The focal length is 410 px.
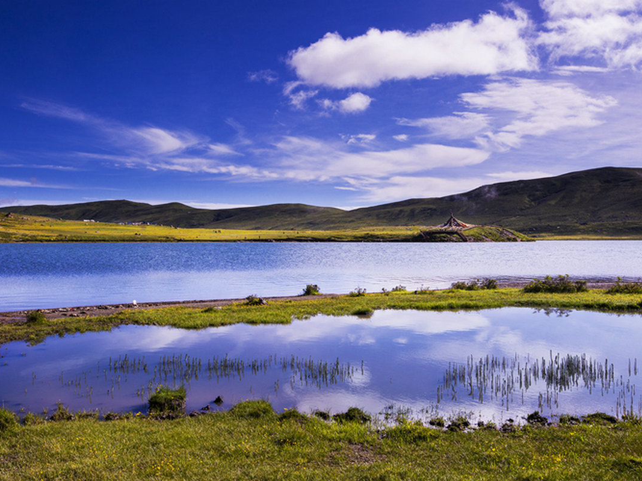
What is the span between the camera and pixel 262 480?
371 inches

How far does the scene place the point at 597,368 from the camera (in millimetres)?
19600

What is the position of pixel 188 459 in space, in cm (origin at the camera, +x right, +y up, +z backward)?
(-341, -565, -1052)

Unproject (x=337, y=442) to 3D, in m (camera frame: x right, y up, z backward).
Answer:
(0.48, -5.92, -11.79)

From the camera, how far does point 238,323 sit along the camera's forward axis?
32.0 m

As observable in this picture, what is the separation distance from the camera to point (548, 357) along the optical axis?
2197 cm

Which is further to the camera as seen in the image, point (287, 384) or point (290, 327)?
point (290, 327)

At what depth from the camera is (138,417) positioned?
565 inches

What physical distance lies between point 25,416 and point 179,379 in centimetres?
619

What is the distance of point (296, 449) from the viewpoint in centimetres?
1120

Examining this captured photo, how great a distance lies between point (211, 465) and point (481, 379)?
43.0 ft

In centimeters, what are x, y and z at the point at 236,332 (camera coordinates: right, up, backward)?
(-602, -666, -2914)

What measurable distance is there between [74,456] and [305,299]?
32.3 meters

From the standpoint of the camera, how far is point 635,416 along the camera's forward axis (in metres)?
13.7

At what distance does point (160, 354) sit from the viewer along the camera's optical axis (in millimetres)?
23209

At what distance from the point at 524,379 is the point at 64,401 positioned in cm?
1983

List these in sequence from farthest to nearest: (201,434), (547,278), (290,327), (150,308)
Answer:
1. (547,278)
2. (150,308)
3. (290,327)
4. (201,434)

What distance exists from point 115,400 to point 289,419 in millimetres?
7830

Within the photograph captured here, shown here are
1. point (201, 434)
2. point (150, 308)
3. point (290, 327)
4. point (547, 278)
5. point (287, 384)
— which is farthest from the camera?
point (547, 278)

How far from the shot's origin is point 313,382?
60.8ft

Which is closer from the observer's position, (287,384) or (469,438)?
(469,438)

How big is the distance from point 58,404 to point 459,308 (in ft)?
104

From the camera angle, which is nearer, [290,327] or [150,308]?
[290,327]
